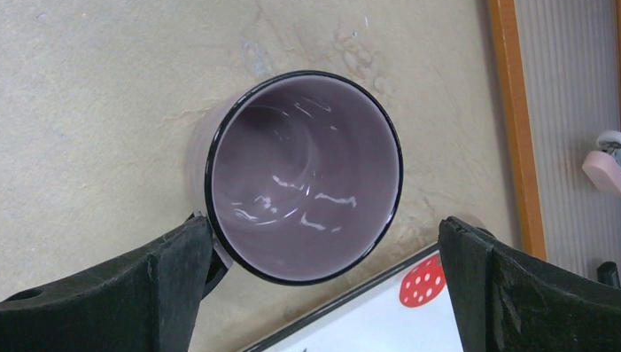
Guess how far point x=58, y=163 is from the lens.
=> About 19.4 centimetres from the camera.
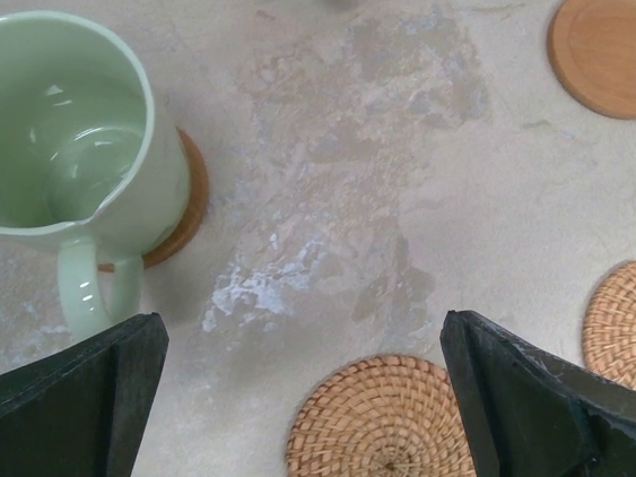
Guess how far point x=294, y=279 is from the lens.
=> About 26.2 centimetres from the camera.
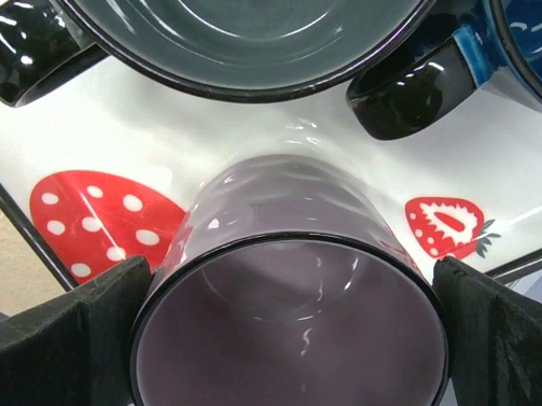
Guess how far point x=315, y=321 is from the lens.
=> About 16.8 centimetres from the camera.
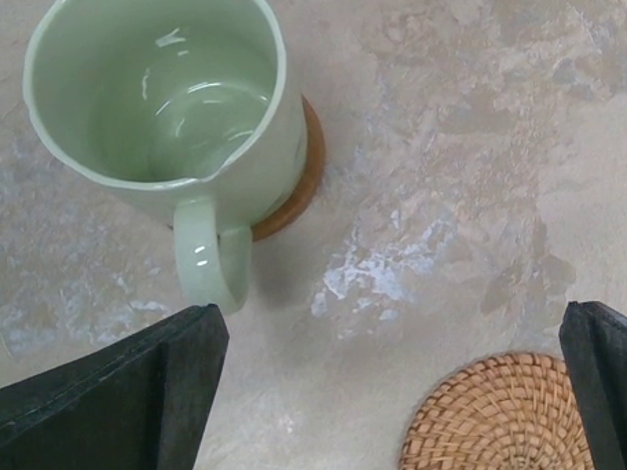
Guess how far point x=549, y=73 is from the lens.
=> About 28.9 centimetres from the camera.
